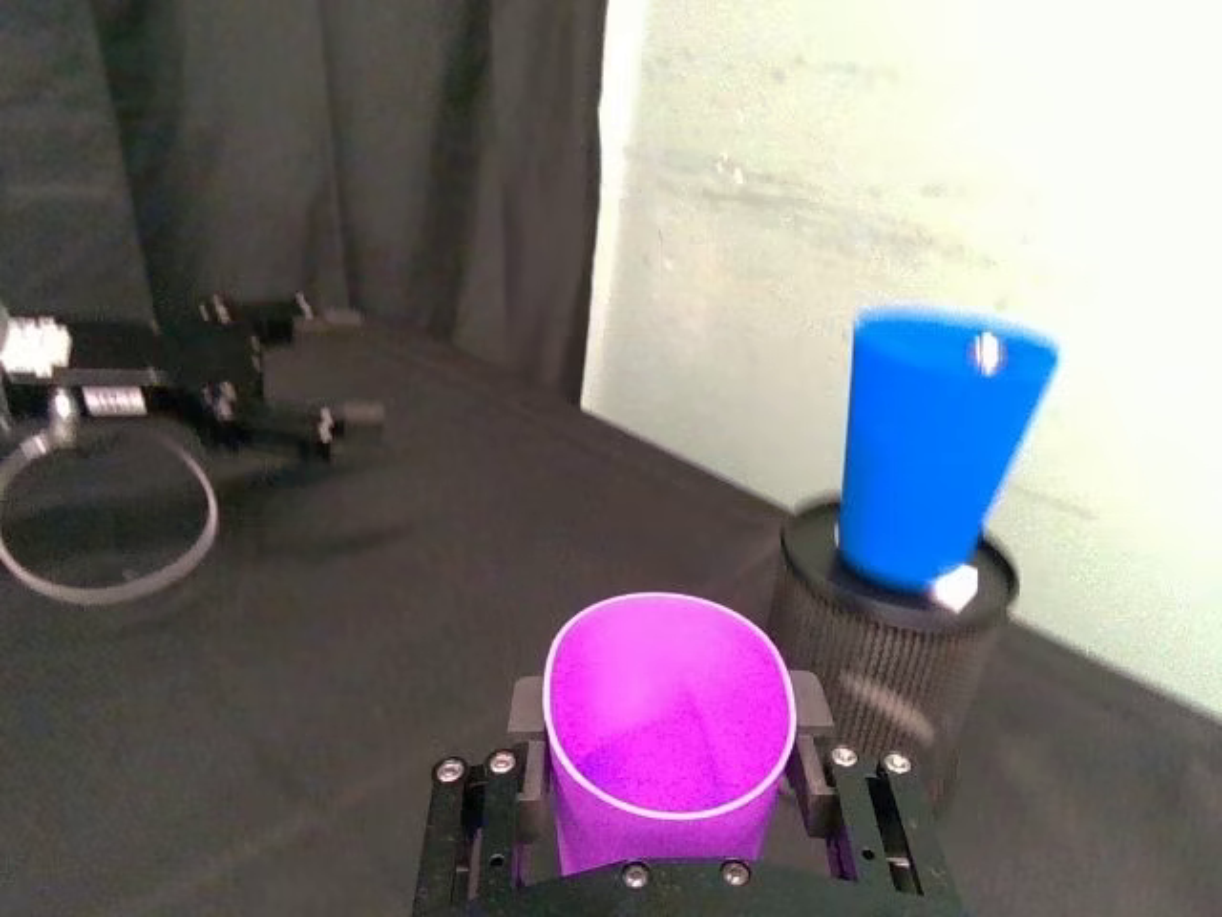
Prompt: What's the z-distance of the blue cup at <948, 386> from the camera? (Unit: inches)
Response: That's 8.6 inches.

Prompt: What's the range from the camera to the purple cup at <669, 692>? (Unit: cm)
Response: 17.1 centimeters.

